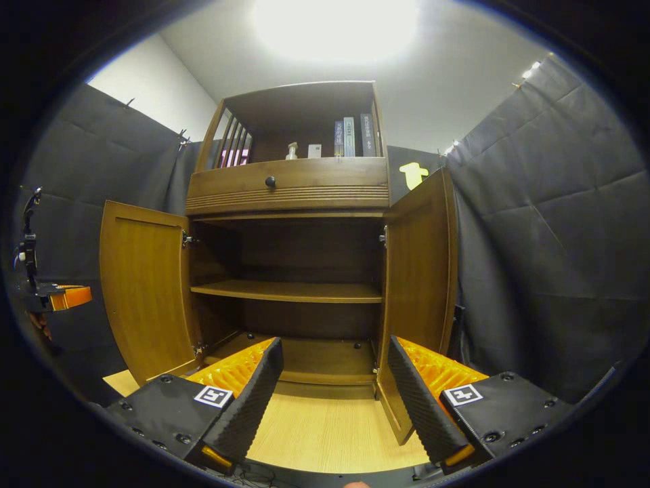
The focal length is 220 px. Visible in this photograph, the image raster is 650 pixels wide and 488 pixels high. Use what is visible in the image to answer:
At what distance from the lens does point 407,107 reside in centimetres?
139.1

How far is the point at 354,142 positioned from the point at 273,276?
66.4cm

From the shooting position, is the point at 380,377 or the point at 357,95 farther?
the point at 357,95

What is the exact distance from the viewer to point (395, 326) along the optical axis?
39.6cm

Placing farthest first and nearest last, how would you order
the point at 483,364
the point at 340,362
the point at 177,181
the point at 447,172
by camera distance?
1. the point at 177,181
2. the point at 483,364
3. the point at 340,362
4. the point at 447,172

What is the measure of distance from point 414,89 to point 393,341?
84.13 inches

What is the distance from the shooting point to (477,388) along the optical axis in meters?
0.052

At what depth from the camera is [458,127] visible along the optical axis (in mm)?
1243

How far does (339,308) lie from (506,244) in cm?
80.3

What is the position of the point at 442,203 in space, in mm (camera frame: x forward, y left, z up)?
(218, -133, 53)

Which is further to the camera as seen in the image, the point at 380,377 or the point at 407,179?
the point at 407,179

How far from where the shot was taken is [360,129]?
0.685 m

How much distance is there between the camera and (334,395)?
1.801 feet

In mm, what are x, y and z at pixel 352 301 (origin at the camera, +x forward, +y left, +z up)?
(482, -63, -151)

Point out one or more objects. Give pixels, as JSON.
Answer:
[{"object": "desk", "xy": [320, 434]}]

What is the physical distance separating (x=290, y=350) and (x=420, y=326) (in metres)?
0.595

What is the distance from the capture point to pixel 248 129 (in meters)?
0.862

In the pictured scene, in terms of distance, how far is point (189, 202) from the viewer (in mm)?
545
